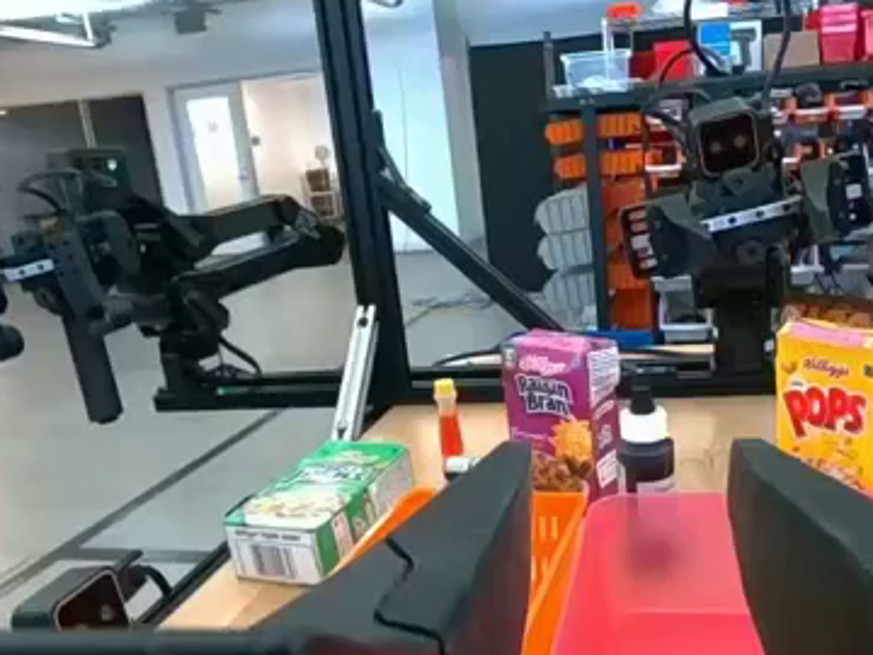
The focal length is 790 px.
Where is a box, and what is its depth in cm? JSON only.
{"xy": [297, 525], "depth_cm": 47.6}
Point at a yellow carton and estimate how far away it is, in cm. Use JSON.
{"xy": [842, 367], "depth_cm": 47.4}
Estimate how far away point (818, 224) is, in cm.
53.9
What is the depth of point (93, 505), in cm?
273.9
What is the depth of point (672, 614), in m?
0.425
